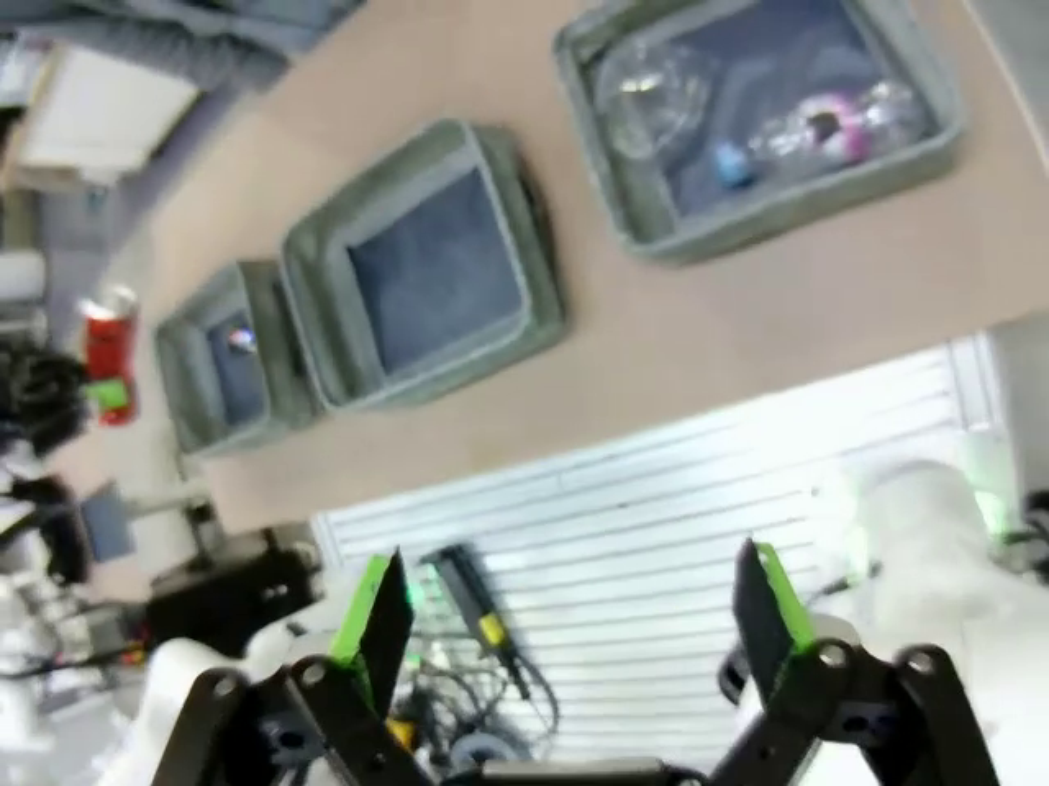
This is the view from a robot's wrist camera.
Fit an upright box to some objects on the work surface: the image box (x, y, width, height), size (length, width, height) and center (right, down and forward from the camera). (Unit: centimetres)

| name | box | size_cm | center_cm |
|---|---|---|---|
| gray fabric bin | [282, 120, 282, 289] | [29.5, 24.7, 7.8] | [-11.4, -12.1, 59.6] |

